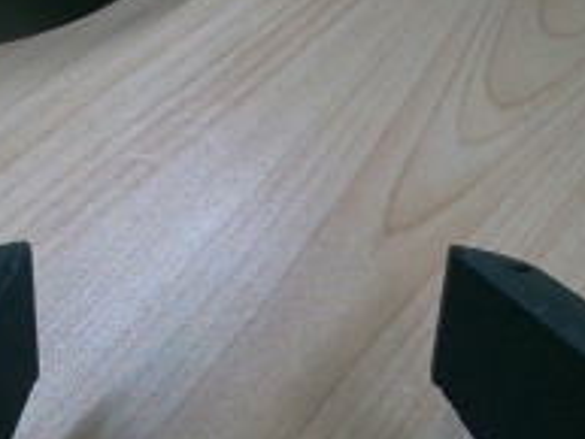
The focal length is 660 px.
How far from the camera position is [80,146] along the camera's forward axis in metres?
0.14

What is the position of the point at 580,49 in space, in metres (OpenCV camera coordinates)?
(0.069, -0.041, 0.177)

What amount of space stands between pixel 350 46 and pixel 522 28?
4.4 centimetres

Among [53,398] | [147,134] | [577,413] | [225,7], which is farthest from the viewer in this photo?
[225,7]

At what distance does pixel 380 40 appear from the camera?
0.17 metres

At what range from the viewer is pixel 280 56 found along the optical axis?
0.17 m

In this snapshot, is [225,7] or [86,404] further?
[225,7]

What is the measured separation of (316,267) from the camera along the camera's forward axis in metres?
0.13

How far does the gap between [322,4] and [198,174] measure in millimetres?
65

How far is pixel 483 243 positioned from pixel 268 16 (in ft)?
0.26

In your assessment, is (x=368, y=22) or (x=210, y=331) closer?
(x=210, y=331)

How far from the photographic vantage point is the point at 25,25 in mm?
160

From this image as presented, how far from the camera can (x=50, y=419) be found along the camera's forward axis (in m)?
0.11

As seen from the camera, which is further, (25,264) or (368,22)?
(368,22)

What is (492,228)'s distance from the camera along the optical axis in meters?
0.14

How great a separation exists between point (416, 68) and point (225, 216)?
64mm

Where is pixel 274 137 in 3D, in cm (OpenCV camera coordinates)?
(-0.5, -1.8, 15.2)

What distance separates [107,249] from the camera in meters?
0.13

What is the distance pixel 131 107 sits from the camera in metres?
0.15

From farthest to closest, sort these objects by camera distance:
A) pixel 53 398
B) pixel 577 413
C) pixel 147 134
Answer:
pixel 147 134, pixel 53 398, pixel 577 413

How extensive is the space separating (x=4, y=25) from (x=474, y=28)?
118 mm

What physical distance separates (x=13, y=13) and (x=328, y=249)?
0.319 feet

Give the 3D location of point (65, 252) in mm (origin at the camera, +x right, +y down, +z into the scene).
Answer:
(-46, 7, 129)
